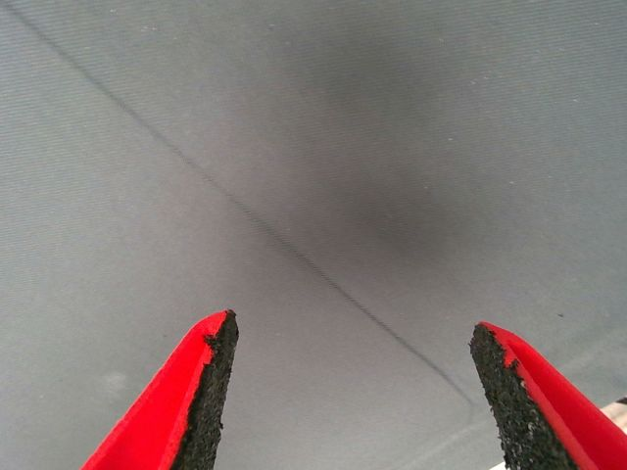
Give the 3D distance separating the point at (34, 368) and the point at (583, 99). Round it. ~11 inches
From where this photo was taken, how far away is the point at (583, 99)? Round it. ~6 inches
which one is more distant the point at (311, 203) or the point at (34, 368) the point at (34, 368)
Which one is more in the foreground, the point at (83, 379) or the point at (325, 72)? the point at (325, 72)
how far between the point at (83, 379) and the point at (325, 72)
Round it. ~8 inches
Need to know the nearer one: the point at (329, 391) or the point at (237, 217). the point at (237, 217)
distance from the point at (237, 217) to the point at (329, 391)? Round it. ~4 inches
